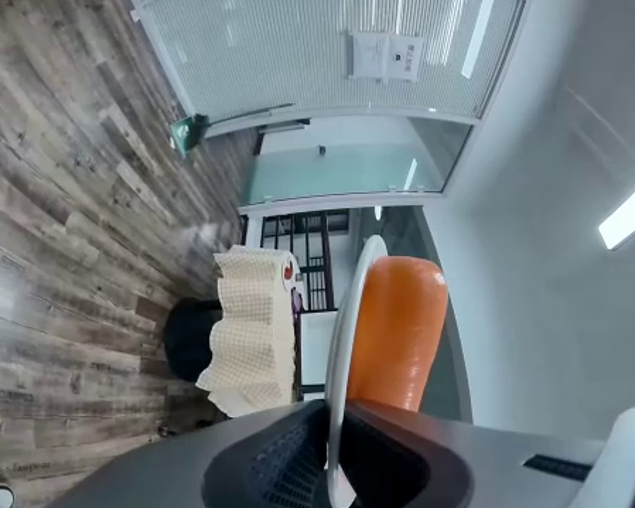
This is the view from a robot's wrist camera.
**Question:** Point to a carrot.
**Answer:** 395,330

